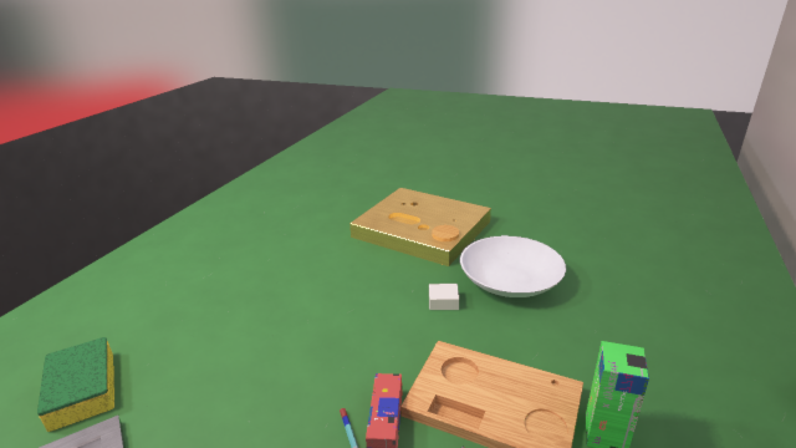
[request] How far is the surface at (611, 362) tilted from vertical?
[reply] About 90°
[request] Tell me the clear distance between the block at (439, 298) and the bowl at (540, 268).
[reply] About 0.021 meters
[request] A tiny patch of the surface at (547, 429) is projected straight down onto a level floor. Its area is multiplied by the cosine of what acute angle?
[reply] About 0°
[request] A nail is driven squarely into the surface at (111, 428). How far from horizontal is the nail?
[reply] About 90°
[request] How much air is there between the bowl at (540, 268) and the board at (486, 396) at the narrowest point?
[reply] About 0.118 meters
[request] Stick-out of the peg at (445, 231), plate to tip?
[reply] About 0.007 meters
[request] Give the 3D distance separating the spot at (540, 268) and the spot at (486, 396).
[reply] About 0.307 meters
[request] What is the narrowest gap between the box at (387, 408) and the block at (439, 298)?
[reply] About 0.166 meters
